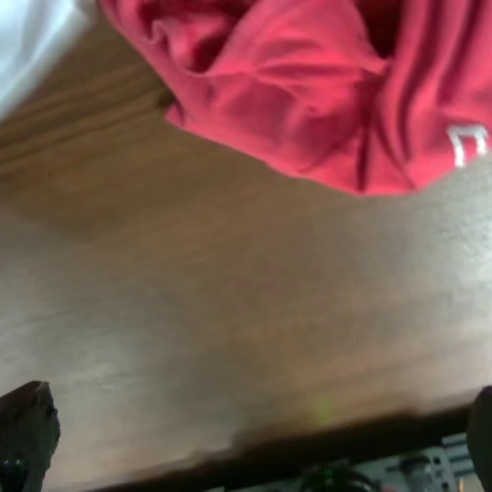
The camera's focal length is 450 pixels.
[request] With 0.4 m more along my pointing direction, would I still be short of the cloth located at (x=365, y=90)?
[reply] no
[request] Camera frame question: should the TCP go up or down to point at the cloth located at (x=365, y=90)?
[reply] That's a move up.
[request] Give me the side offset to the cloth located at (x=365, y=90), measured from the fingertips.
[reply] It comes to 0.055 m to the right.
